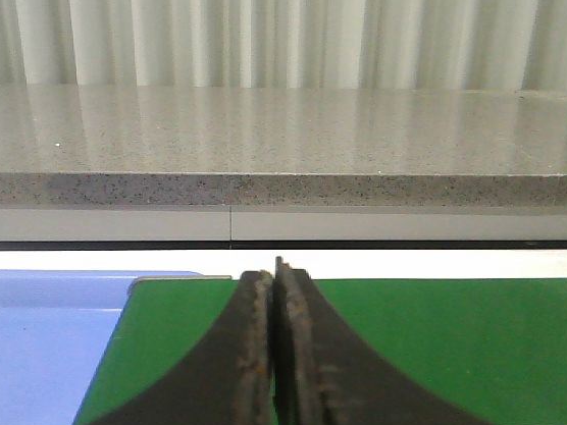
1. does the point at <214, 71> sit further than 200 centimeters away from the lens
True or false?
False.
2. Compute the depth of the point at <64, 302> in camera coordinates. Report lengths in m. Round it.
0.47 meters.
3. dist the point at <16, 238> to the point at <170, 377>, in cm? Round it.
59 centimeters.
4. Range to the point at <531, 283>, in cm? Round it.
40 centimeters.
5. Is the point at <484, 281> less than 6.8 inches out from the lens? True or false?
False.
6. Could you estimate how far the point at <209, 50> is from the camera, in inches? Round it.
42 inches.
